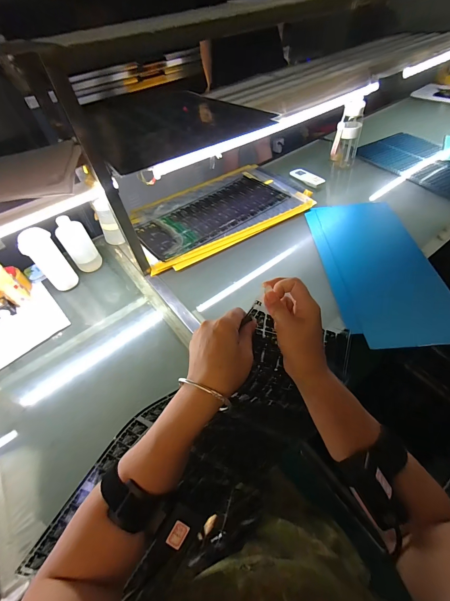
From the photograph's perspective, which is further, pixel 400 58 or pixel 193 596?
pixel 400 58

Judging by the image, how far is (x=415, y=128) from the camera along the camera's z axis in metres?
1.70

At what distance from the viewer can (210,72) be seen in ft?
5.55

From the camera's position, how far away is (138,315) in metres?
0.76

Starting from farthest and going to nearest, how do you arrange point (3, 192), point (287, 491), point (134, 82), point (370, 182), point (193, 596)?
1. point (134, 82)
2. point (370, 182)
3. point (3, 192)
4. point (287, 491)
5. point (193, 596)

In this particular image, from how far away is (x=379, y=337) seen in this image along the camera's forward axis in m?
0.62

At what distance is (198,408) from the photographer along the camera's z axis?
296mm

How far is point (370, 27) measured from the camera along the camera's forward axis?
5.591ft

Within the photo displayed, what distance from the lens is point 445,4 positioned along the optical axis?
1483mm

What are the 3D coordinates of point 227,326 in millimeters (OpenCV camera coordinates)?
(3, 29, 315)

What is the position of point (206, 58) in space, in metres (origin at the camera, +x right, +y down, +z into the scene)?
(-0.106, -1.403, 1.653)

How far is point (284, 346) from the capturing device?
335 millimetres

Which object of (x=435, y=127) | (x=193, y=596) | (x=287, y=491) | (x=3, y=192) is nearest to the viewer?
(x=193, y=596)

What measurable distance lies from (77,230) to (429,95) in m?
1.99

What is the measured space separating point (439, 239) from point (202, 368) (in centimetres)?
85.7

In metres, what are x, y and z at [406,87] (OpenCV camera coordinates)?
(1.019, -1.187, 1.547)

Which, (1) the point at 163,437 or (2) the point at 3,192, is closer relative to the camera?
(1) the point at 163,437

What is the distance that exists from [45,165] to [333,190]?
1.07 m

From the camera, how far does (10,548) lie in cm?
45.3

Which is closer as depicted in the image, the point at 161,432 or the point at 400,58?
the point at 161,432

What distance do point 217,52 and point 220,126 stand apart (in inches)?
50.83

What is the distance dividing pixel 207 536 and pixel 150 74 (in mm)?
2605

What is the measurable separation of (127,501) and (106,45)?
0.74 meters
